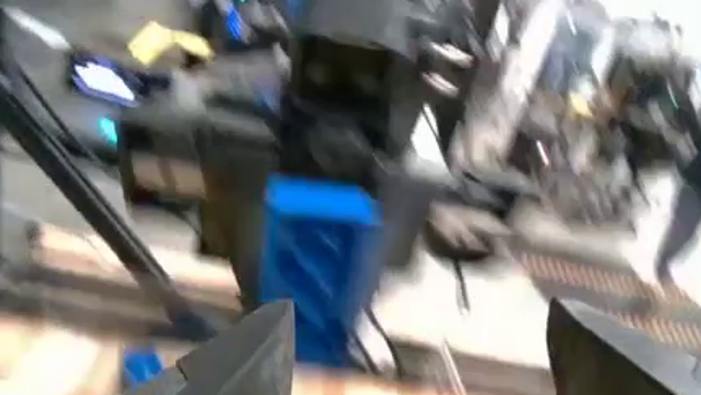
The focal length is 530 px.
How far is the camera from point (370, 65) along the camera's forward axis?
0.224 meters

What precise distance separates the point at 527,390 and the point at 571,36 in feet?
11.778

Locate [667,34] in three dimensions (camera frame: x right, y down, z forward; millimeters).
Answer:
(2101, -1074, 3502)

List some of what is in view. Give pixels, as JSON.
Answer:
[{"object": "blue block", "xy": [319, 264]}]

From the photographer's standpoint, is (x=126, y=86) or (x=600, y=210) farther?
(x=600, y=210)

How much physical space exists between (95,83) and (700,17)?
377.0 cm

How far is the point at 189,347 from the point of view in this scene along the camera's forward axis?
55.9 cm

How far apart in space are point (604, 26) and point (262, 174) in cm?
400.4

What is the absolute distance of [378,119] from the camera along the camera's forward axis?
0.229 meters

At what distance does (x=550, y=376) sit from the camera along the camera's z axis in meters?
0.684

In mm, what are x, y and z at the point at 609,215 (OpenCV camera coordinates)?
(1974, 138, 3971)

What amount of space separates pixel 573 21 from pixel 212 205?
399.0 centimetres

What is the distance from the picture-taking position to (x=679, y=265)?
3.778 m

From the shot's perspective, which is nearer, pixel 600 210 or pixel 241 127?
pixel 241 127

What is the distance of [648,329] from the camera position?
2.981 metres

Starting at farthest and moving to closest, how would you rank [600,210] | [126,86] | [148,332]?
1. [600,210]
2. [126,86]
3. [148,332]

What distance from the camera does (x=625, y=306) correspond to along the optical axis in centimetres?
316.6

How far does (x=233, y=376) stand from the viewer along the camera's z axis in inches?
2.85
